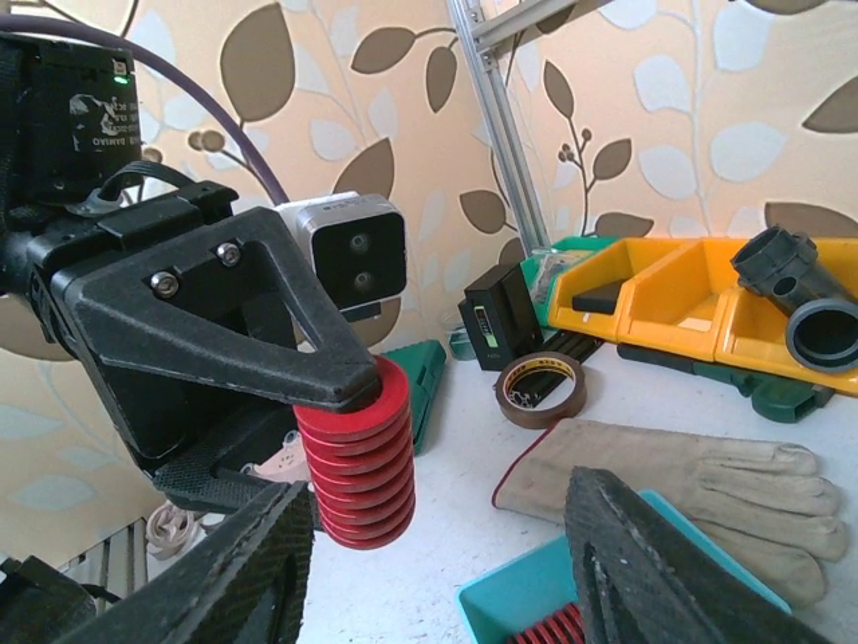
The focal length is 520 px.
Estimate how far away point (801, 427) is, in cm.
42.6
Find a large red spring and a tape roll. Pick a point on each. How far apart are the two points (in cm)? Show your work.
Large red spring: pixel (358, 450), depth ≈ 12.4 cm
Tape roll: pixel (531, 419), depth ≈ 55.0 cm
Gap in the image plane ≈ 14.8 cm
Depth gap = 55.0 - 12.4 = 42.6 cm
Straight-line distance = √(gap in the image plane² + depth gap²) = √(14.8² + 42.6²) = 45.1 cm
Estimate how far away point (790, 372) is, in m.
0.445
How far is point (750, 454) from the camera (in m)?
0.401
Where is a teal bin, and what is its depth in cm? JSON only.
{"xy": [531, 586], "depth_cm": 32.7}
